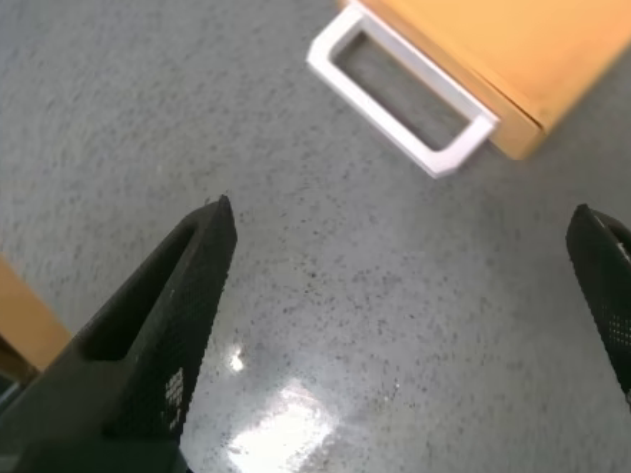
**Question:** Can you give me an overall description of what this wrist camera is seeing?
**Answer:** The camera looks down on a grey, speckled surface with a bright patch of reflected light near the bottom. An orange, box-like object with a pale handle-shaped loop sits at the upper right, and part of something orange-brown shows at the left edge. Dark gripper fingers reach in from the lower left and the right.

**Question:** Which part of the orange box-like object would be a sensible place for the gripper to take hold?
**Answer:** The pale loop on its side

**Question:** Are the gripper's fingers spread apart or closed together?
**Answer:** The fingers are spread apart.

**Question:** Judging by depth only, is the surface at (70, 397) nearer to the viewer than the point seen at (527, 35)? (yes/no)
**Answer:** Yes

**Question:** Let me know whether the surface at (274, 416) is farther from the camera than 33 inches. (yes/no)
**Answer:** No

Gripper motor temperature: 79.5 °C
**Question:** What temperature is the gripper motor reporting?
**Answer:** 79.5 °C

